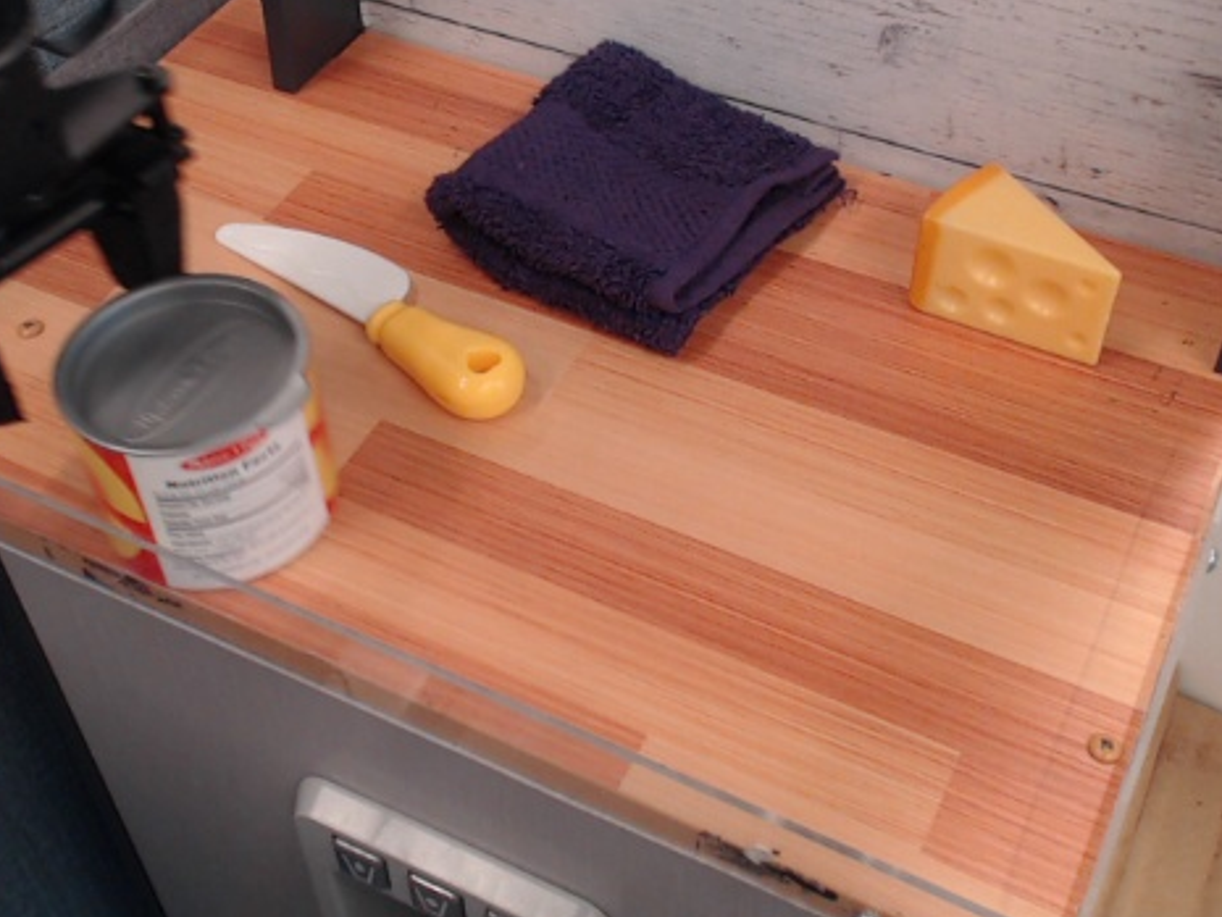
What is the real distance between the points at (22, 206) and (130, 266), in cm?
6.4
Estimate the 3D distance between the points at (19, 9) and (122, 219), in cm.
8.6
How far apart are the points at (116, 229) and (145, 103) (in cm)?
4.5
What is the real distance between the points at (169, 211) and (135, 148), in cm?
2.0
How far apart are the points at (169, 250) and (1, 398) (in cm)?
6.0
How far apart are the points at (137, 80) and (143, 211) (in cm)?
3.5
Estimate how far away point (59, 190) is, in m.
0.421
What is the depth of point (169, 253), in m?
0.444
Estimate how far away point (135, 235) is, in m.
0.439
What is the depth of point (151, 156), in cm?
42.4
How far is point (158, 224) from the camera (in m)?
0.434
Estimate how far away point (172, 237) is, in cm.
44.1
